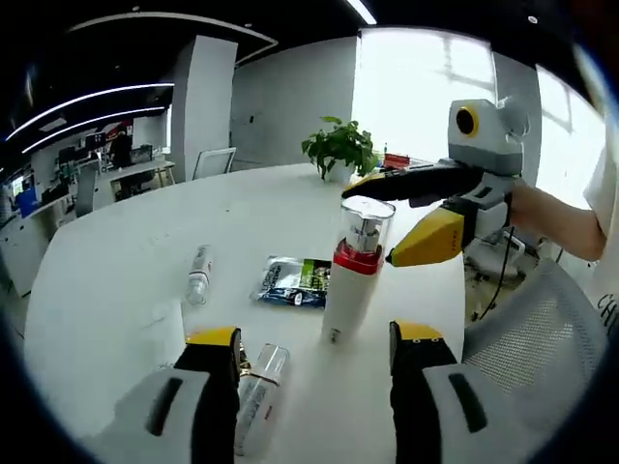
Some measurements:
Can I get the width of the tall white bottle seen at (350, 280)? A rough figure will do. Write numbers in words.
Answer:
Four centimetres
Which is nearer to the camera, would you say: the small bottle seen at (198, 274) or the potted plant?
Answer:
The small bottle
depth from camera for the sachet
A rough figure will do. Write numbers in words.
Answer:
Thirty-one centimetres
